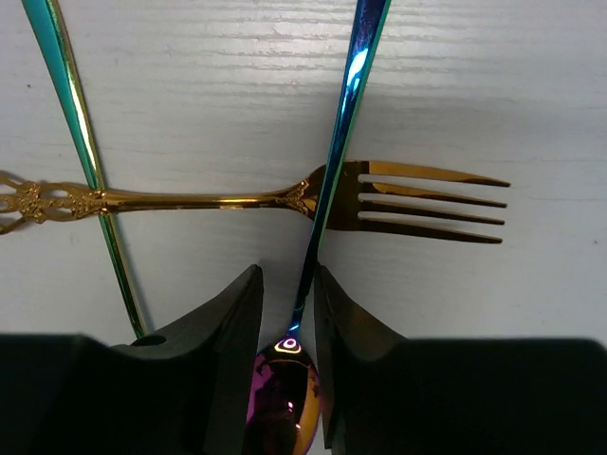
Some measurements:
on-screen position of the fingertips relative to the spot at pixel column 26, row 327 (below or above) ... above
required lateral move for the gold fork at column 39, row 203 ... left
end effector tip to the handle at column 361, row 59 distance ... 8.3 cm
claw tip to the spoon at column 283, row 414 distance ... 5.8 cm
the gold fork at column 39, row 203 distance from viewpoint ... 14.7 cm
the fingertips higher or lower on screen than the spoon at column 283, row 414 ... higher
